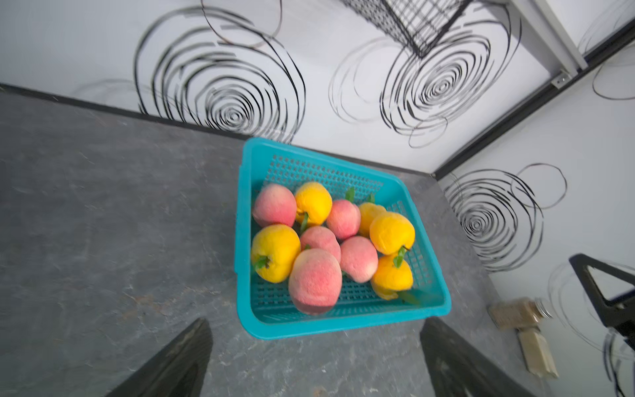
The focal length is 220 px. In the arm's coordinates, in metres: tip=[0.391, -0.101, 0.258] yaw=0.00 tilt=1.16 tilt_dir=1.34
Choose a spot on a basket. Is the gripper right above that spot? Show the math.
Basket: pixel (245, 205)
Going straight down, the gripper lands at: (217, 358)
Offset right in the picture ~ -0.020 m, ignoring height (the point only appears right of the landing spot because of the viewpoint)
Offset up in the picture ~ 0.145 m
Picture right, in the arm's axes = (cos(yaw), sin(yaw)) = (cos(0.00), sin(0.00)) = (1.000, 0.000)
Picture up, in the arm's axes = (-sin(yaw), cos(yaw)) = (0.000, 1.000)
Move = offset right * picture right + offset up * picture up = -0.020 * (1.000, 0.000) + 0.145 * (0.000, 1.000) = (-0.020, 0.145) m
Target = tip + move = (0.391, -0.101) + (-0.020, 0.145) = (0.371, 0.044) m
Length of the move = sqrt((-0.020)**2 + 0.145**2) = 0.146 m
Lined up (within 0.02 m)? 0.146 >= 0.02, so no
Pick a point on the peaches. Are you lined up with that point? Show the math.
Peaches: pixel (315, 280)
Going straight down, the gripper lands at: (217, 358)
Offset right in the picture ~ 0.082 m
Offset up in the picture ~ 0.074 m
Picture right, in the arm's axes = (cos(yaw), sin(yaw)) = (cos(0.00), sin(0.00)) = (1.000, 0.000)
Picture up, in the arm's axes = (-sin(yaw), cos(yaw)) = (0.000, 1.000)
Move = offset right * picture right + offset up * picture up = 0.082 * (1.000, 0.000) + 0.074 * (0.000, 1.000) = (0.082, 0.074) m
Target = tip + move = (0.391, -0.101) + (0.082, 0.074) = (0.473, -0.027) m
Length of the move = sqrt(0.082**2 + 0.074**2) = 0.110 m
Lined up (within 0.02 m)? 0.110 >= 0.02, so no
